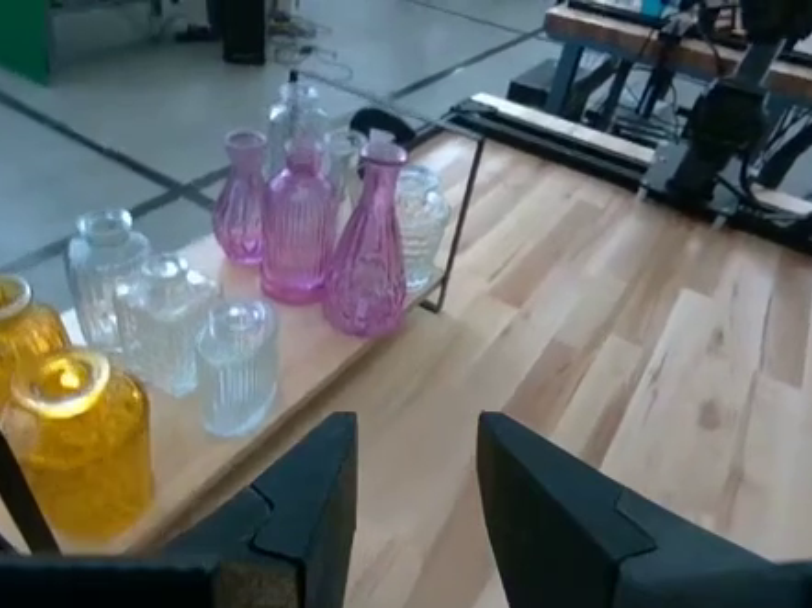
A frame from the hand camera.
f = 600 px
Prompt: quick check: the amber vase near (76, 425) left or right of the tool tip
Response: left

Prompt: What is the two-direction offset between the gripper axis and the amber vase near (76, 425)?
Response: 15.4 cm to the left, 8.3 cm down

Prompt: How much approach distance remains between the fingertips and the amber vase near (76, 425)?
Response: 15.8 cm

